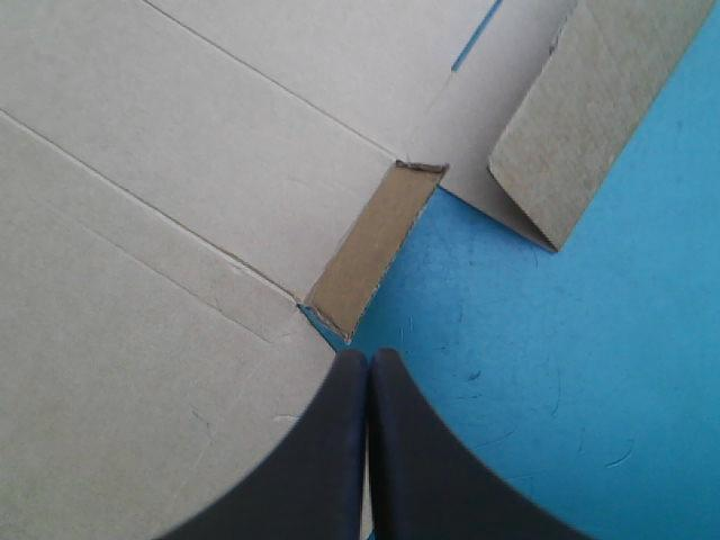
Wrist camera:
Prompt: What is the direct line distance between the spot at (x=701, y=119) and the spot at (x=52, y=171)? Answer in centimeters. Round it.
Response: 37

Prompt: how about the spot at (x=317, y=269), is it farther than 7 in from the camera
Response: yep

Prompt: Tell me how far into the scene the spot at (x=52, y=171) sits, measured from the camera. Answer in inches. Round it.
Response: 13

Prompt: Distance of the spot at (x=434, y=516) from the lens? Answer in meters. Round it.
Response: 0.06

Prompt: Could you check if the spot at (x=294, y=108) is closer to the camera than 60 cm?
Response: yep

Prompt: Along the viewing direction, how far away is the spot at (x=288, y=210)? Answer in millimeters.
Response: 314

